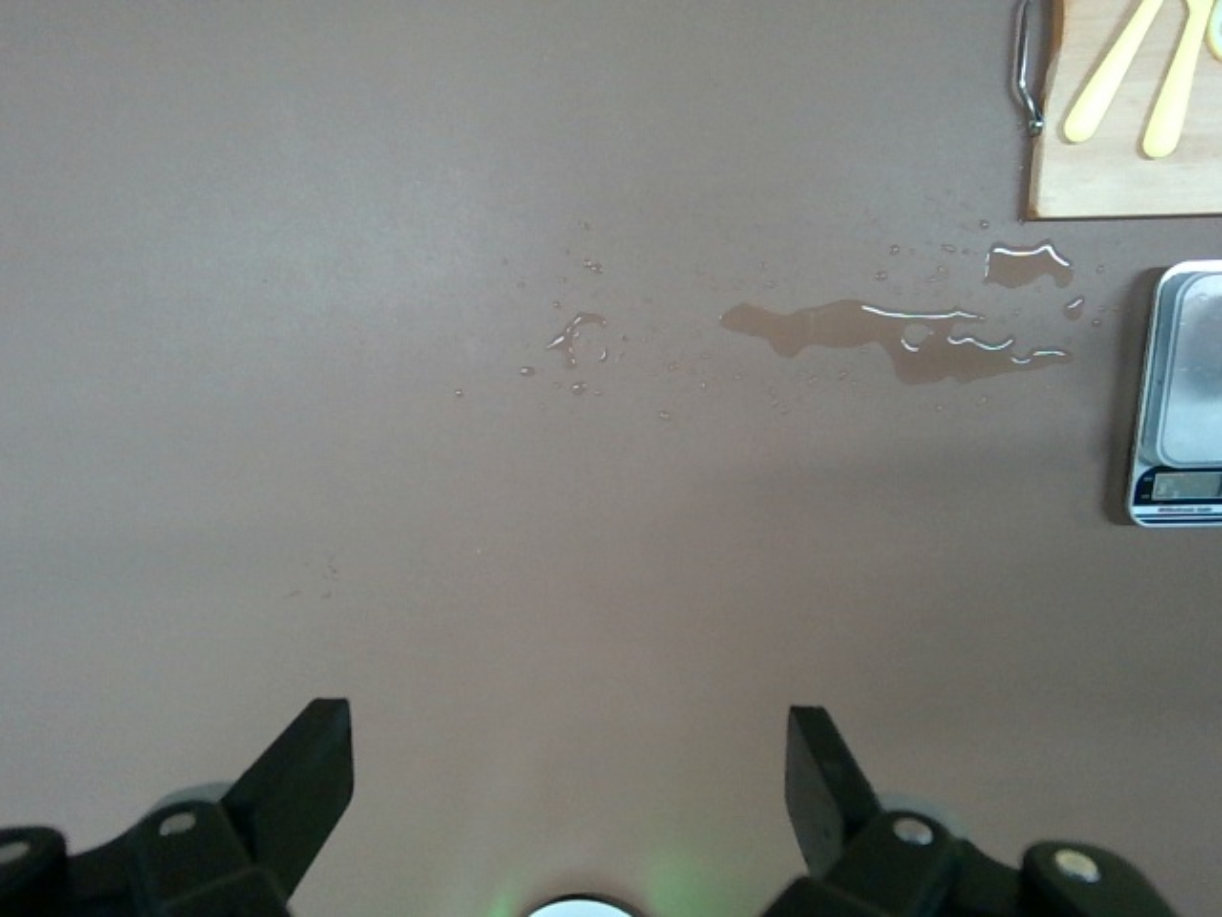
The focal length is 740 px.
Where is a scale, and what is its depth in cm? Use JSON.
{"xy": [1177, 440], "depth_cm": 54.9}
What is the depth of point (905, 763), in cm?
66.0
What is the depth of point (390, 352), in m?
0.587
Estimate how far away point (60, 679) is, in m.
0.664
